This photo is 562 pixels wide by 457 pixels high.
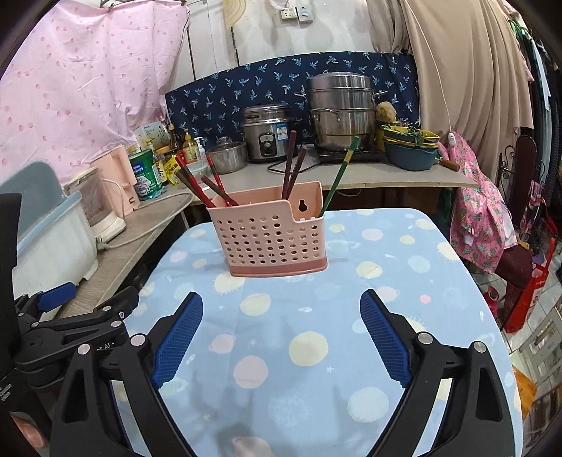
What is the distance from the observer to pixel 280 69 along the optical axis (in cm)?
88.0

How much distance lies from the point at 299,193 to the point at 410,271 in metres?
0.243

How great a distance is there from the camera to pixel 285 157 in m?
0.916

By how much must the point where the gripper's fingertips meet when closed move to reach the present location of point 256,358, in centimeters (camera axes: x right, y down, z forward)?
(-3.5, 12.7, 13.0)

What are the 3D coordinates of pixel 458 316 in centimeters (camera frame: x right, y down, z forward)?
(27.0, 12.2, 23.6)

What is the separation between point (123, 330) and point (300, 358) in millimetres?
224

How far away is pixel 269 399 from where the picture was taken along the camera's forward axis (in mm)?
208

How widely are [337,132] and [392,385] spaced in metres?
0.797

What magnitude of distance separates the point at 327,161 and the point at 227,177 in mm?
408

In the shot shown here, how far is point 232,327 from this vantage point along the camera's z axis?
0.308m

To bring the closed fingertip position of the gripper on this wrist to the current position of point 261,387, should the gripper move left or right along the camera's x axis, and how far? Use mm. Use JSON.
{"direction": "left", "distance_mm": 27}

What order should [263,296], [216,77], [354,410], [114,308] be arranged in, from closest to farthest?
[114,308], [354,410], [263,296], [216,77]

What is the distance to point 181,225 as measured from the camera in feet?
2.307

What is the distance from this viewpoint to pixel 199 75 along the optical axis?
3.226ft

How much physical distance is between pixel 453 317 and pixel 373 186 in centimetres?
47.2

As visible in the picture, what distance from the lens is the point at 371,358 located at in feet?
0.753

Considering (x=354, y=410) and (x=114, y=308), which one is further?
(x=354, y=410)

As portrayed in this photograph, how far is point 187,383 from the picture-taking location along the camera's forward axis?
0.230 m

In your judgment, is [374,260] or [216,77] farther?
[216,77]

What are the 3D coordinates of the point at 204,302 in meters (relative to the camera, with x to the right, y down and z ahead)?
(-0.139, 0.117, 0.357)

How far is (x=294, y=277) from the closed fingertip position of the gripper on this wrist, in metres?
0.255

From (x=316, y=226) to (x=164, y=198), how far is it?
1.935ft

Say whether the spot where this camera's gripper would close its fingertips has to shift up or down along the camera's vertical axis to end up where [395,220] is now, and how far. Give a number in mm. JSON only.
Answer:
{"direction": "up", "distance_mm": 76}

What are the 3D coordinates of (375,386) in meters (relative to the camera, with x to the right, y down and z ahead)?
(0.111, 0.179, 0.197)

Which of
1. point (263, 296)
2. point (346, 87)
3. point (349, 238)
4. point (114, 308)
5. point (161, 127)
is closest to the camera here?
point (114, 308)

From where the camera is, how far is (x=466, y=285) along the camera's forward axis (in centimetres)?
27.4
